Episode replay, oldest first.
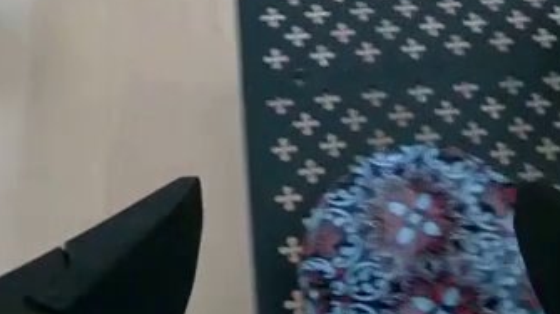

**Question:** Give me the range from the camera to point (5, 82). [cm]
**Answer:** 33.5 cm.

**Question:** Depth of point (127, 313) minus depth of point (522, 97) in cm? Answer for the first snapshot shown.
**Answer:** -10.4 cm.

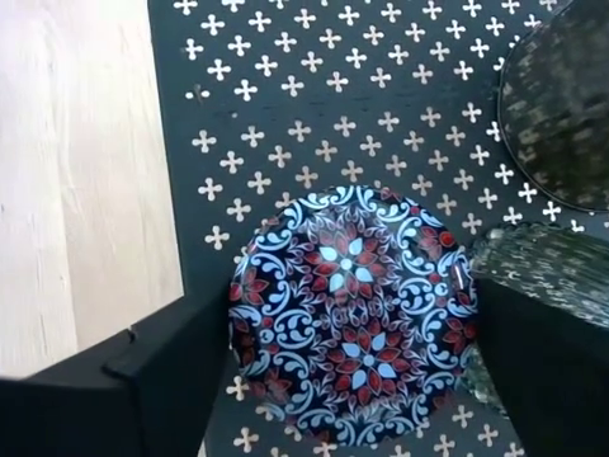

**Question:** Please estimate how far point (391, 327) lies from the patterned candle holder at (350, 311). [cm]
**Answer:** 1.0 cm.

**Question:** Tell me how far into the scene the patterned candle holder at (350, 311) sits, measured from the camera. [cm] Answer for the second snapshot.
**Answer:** 9.7 cm.

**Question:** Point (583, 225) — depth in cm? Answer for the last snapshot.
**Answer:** 15.0 cm.

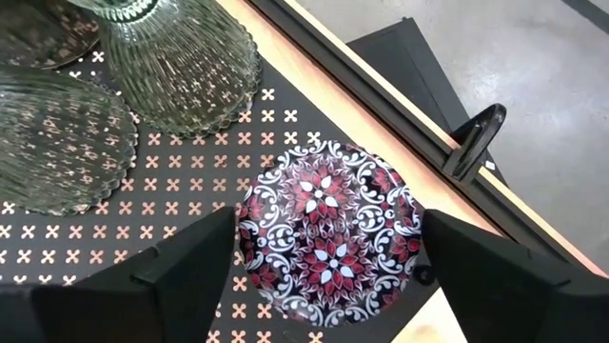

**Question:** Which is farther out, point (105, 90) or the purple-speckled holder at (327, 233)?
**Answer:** Point (105, 90).

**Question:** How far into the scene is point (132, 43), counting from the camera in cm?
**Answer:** 10.2 cm.

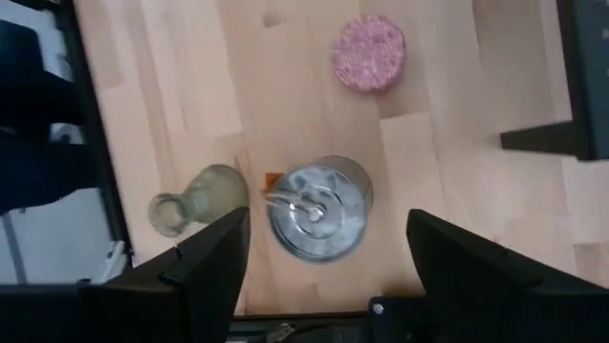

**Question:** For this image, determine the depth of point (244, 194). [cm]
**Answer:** 33.7 cm.

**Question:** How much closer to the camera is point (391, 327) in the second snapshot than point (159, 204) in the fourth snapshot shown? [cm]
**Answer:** 17.0 cm.

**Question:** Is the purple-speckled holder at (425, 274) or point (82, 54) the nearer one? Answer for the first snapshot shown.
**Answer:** The purple-speckled holder at (425, 274).

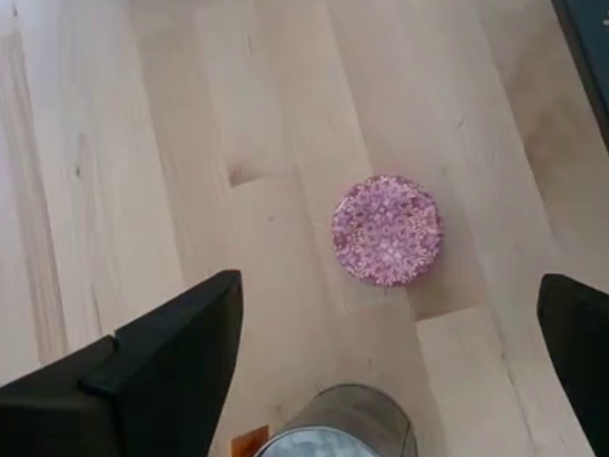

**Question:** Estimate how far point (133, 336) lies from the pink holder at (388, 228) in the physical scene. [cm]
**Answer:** 20.8 cm.

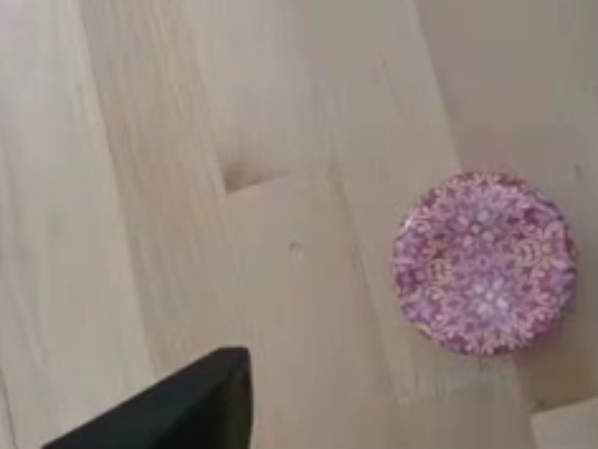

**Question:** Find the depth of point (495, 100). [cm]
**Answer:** 31.1 cm.

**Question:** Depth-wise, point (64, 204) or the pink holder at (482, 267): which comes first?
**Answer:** The pink holder at (482, 267).

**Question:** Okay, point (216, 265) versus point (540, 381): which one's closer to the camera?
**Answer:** Point (540, 381).

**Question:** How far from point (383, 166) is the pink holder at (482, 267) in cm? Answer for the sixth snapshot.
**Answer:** 7.2 cm.

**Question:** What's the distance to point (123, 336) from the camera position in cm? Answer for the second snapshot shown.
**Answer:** 7.2 cm.

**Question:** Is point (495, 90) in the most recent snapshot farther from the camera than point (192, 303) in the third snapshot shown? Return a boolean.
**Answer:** True

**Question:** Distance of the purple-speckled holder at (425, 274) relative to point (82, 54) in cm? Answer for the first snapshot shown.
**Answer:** 27.6 cm.

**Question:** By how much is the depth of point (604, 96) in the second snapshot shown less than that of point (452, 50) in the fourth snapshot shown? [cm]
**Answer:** 16.4 cm.

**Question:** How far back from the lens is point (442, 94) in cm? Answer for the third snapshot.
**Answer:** 65.6 cm.

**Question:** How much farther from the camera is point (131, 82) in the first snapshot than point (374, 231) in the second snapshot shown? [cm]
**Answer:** 23.2 cm.

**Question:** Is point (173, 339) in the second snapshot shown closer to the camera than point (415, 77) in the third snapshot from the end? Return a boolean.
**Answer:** True

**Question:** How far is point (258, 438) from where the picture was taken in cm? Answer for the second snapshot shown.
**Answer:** 13.0 cm.

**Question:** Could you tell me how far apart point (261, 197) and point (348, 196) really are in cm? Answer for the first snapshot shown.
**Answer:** 4.6 cm.

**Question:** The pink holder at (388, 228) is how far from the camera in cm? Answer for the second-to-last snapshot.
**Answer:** 27.2 cm.

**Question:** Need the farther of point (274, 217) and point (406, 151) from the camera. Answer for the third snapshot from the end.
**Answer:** Point (406, 151).

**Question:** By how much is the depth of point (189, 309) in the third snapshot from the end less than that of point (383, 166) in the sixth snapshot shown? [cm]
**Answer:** 26.0 cm.

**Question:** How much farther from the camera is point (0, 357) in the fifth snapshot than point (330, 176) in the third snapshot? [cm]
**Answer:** 27.4 cm.

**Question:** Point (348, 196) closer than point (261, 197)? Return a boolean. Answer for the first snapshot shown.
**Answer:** True

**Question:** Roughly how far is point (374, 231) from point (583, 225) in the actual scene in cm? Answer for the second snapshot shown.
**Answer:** 10.0 cm.

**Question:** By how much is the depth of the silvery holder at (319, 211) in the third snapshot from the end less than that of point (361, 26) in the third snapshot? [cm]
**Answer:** 99.5 cm.

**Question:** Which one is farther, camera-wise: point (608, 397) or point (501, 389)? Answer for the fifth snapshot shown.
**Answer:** Point (501, 389).

